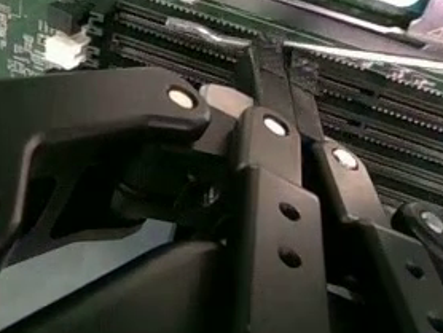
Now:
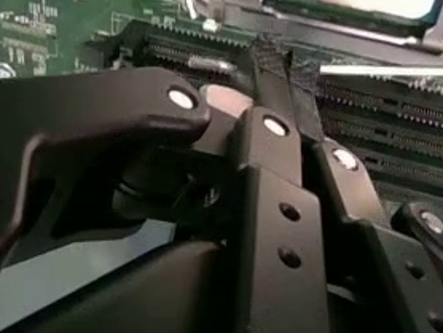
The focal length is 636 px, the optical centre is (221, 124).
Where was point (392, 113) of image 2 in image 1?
[367, 105]
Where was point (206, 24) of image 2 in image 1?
out of view
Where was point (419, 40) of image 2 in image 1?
[403, 31]
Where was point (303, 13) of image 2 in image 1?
out of view
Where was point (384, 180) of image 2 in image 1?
hidden
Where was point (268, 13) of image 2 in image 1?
out of view
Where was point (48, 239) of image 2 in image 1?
on the gripper
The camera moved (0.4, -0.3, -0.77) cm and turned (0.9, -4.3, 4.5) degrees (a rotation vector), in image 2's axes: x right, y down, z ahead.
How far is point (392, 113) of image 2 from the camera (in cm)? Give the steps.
Match in image 1: (367, 105)
Lens distortion: small
Without the rotation = (367, 105) rotated by (-0.9, 4.3, -4.5) degrees = (416, 101)
Parallax in x = 416 - 392 = 24 px
Pixels from centre = 416 - 221 = 195 px
Depth = (focal length * move right - pixels from centre * move ahead) / parallax = (636 * 0.4 - 195 * (-0.77)) / 24 = (254.4 - (-150.15)) / 24 = 404.55 / 24 = 16.9 cm
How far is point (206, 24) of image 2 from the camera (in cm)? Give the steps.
Match in image 1: out of view, so can't triangulate
Depth by eye ≈ 16.6 cm
